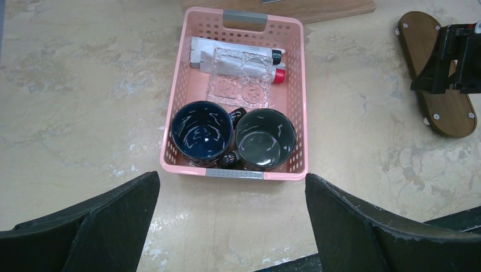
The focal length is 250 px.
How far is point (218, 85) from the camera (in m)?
0.459
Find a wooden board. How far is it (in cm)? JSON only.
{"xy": [450, 105], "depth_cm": 48.1}
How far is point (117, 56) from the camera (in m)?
0.478
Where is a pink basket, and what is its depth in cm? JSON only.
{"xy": [281, 35], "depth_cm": 46.7}
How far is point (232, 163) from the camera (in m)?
0.352
